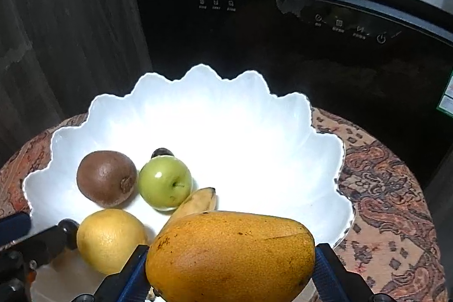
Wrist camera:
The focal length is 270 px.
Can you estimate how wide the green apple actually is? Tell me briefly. Roughly 1.8 in.
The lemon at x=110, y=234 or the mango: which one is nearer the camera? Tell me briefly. The mango is closest.
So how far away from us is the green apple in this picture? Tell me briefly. The depth is 8.5 in.
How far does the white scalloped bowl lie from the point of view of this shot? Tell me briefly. Somewhere near 10.6 in.
